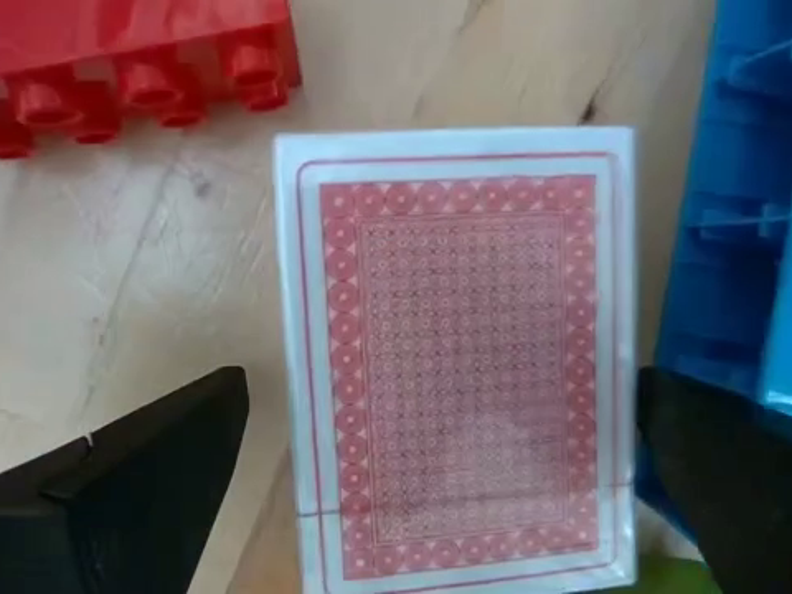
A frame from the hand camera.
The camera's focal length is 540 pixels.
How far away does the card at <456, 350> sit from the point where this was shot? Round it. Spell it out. Eleven centimetres
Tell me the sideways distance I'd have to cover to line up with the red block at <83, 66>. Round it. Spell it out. Left: six centimetres
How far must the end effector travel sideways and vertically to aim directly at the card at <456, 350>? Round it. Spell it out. Right: zero centimetres and up: one centimetre
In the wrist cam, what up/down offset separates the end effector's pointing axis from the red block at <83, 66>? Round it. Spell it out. Up: six centimetres
